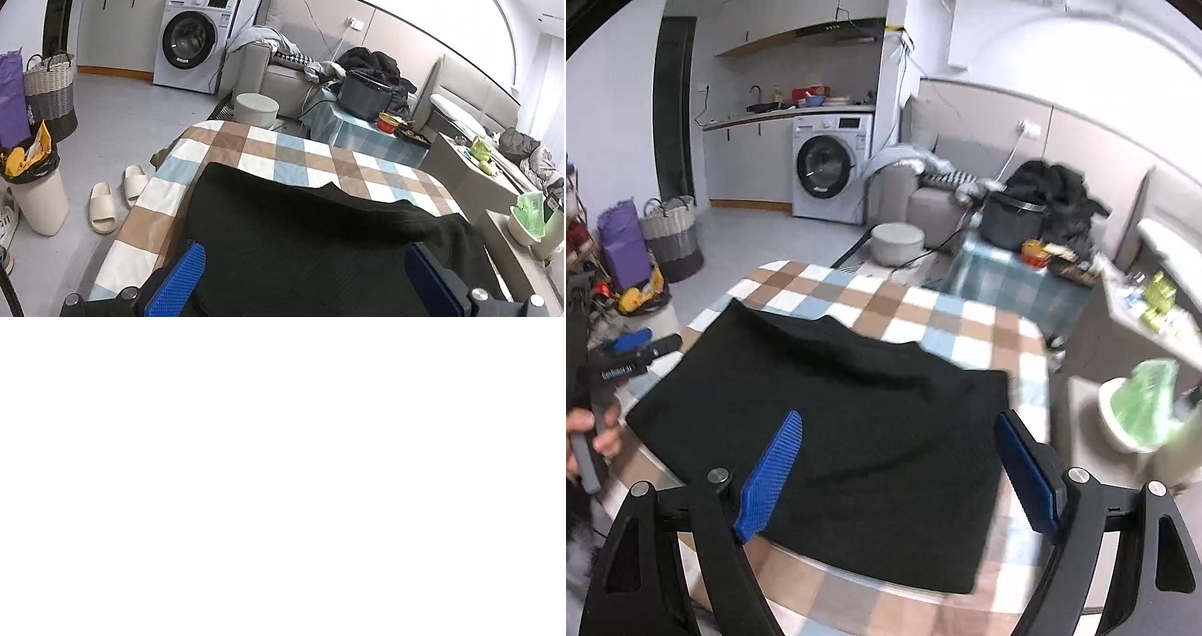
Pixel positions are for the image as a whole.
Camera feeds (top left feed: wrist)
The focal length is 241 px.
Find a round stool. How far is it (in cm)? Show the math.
Location: (256, 110)
Edge pixels: (233, 105), (277, 115)
Apparent size = √((277 - 233)² + (115 - 105)²) = 45 px
Physical size ≈ 30.9 cm
Distance from the camera = focal length · physical size / apparent size = 241 · 30.9 / 45 = 165.5 cm
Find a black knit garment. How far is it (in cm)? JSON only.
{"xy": [311, 278], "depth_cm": 29.2}
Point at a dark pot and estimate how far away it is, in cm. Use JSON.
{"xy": [365, 101], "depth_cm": 127.2}
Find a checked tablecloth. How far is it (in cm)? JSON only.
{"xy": [295, 159], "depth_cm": 55.2}
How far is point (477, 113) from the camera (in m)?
2.67
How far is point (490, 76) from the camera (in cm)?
247.6
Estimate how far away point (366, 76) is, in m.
1.34
